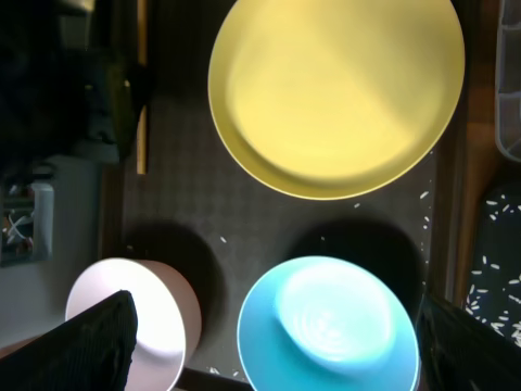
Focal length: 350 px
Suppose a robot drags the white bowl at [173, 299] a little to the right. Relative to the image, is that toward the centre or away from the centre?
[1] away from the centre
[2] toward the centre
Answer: [2]
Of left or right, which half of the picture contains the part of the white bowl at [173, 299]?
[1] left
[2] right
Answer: [1]
